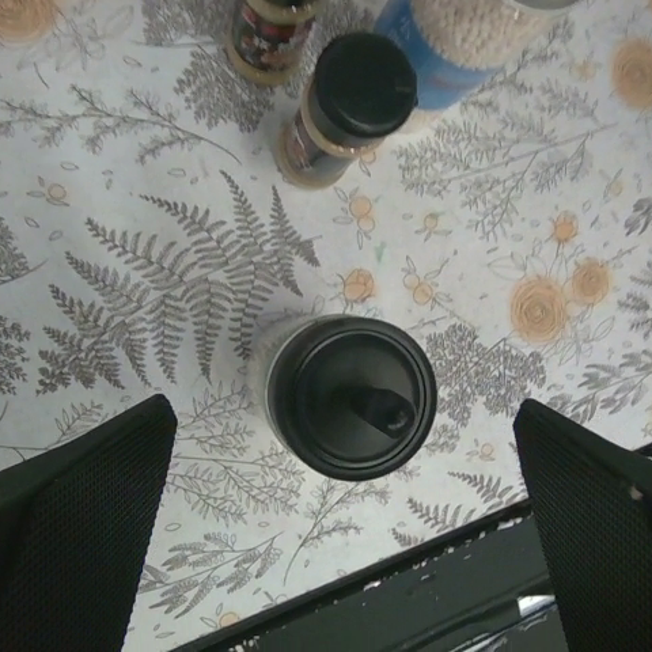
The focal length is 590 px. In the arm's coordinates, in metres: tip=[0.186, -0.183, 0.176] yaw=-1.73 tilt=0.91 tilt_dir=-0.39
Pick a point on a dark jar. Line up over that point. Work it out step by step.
Dark jar: at (277, 27)
Going straight down, the gripper lands at: (301, 384)
Offset right in the image ~ -0.002 m
Offset up in the image ~ 0.153 m
Image right, in the arm's axes = (cos(yaw), sin(yaw)) = (cos(-1.73), sin(-1.73)) = (-0.159, -0.987)
Image up, in the arm's axes = (-sin(yaw), cos(yaw)) = (0.987, -0.159)
Move = offset right * image right + offset up * image up = -0.002 * (-0.159, -0.987) + 0.153 * (0.987, -0.159) = (0.151, -0.022) m
Target = tip + move = (0.186, -0.183) + (0.151, -0.022) = (0.337, -0.205) m
Distance to move = sqrt(0.151**2 + (-0.022)**2) = 0.153 m
Lined up before the move (within 0.02 m)? 0.153 >= 0.02, so no
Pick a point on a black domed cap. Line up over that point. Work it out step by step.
Black domed cap: at (366, 74)
Going straight down, the gripper lands at: (301, 384)
Offset right in the image ~ 0.025 m
Offset up in the image ~ 0.116 m
Image right, in the arm's axes = (cos(yaw), sin(yaw)) = (cos(-1.73), sin(-1.73)) = (-0.159, -0.987)
Image up, in the arm's axes = (-sin(yaw), cos(yaw)) = (0.987, -0.159)
Move = offset right * image right + offset up * image up = 0.025 * (-0.159, -0.987) + 0.116 * (0.987, -0.159) = (0.111, -0.043) m
Target = tip + move = (0.186, -0.183) + (0.111, -0.043) = (0.297, -0.226) m
Distance to move = sqrt(0.111**2 + (-0.043)**2) = 0.119 m
Lined up before the move (within 0.02 m)? 0.119 >= 0.02, so no
